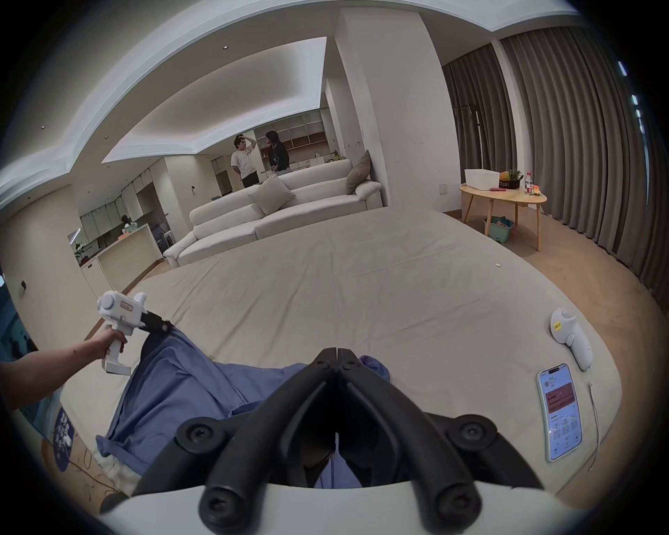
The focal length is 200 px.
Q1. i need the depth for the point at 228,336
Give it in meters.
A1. 0.396 m

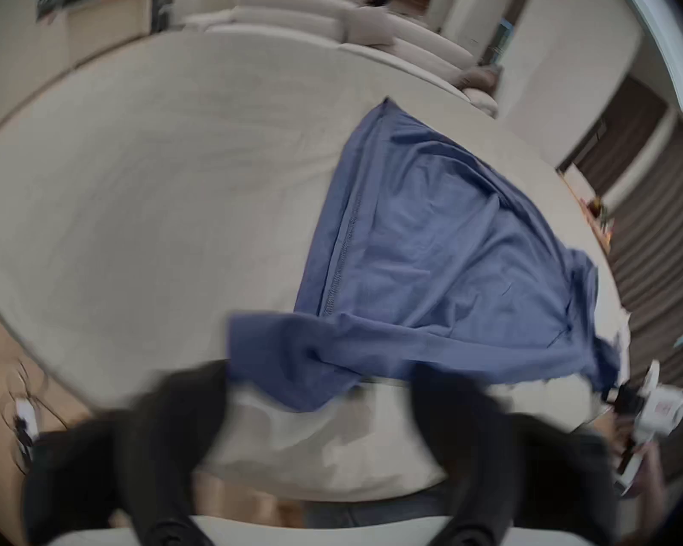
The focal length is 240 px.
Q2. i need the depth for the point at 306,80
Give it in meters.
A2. 0.317 m

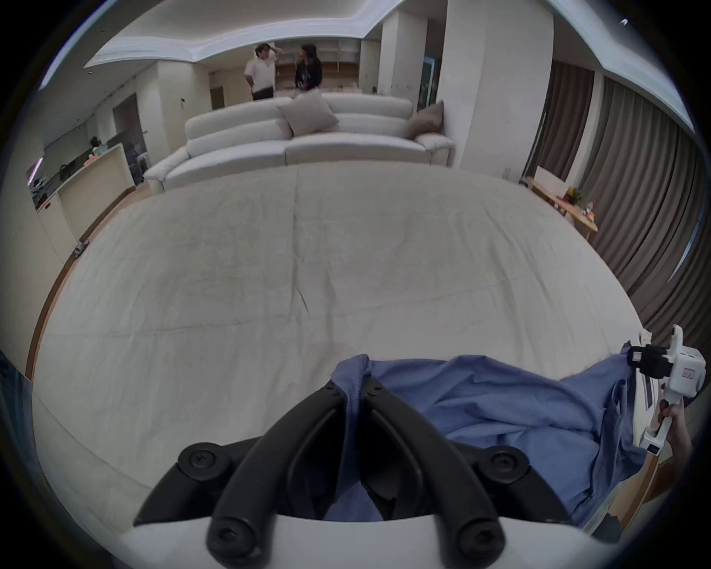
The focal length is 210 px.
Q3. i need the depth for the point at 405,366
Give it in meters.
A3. 0.174 m

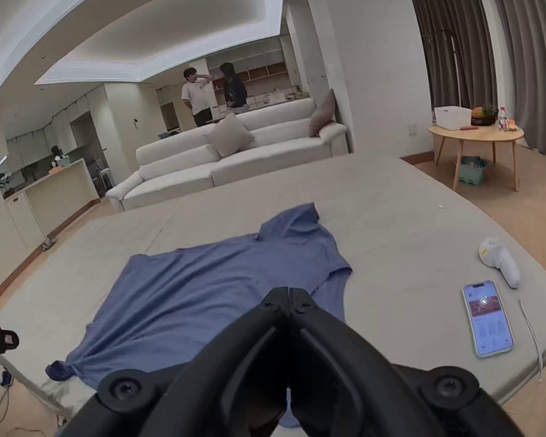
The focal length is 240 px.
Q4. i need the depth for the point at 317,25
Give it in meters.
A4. 1.710 m

